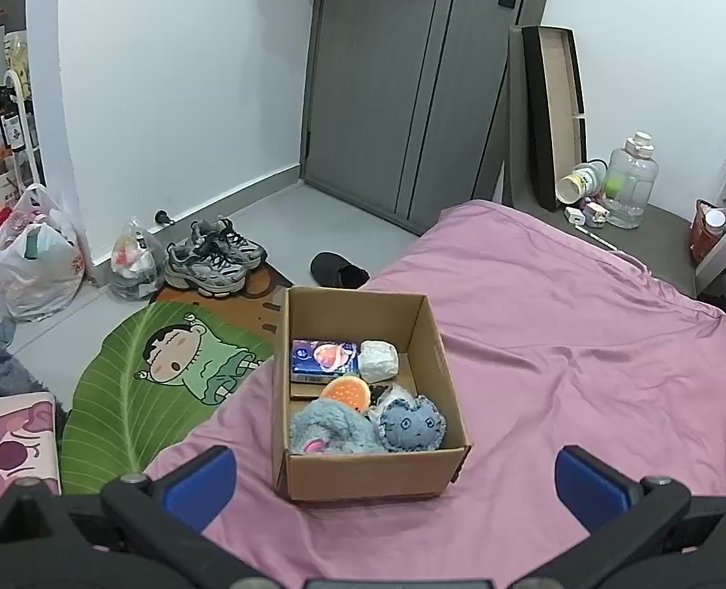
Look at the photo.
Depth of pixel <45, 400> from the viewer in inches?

35.7 inches

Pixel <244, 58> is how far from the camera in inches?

54.8 inches

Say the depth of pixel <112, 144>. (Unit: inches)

45.7 inches

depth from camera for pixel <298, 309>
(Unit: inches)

20.7 inches

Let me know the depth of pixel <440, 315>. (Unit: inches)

25.5 inches

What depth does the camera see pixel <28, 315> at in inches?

44.8 inches

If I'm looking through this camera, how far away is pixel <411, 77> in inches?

56.8 inches

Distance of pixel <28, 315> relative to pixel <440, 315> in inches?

45.7 inches

